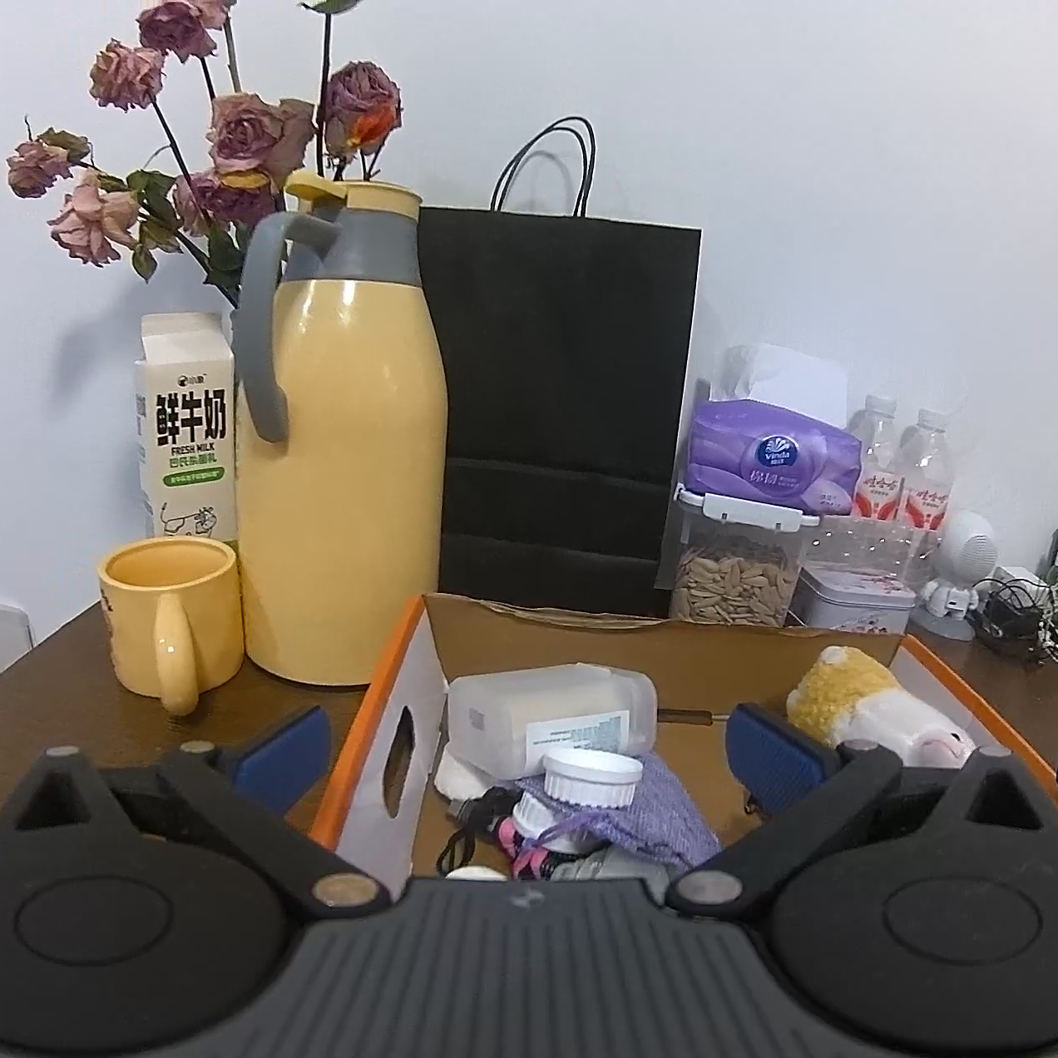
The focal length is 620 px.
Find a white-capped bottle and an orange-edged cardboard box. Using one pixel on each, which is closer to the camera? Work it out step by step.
White-capped bottle: at (587, 778), depth ≈ 23.1 cm
Orange-edged cardboard box: at (401, 665), depth ≈ 29.1 cm
Comparison: 23.1 < 29.1
Closer: white-capped bottle
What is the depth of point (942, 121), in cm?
43.2
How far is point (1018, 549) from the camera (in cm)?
59.2
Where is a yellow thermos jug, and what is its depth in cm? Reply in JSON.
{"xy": [342, 465], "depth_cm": 33.8}
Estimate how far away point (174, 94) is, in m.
0.456
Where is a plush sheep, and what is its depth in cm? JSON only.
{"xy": [876, 708], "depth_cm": 27.0}
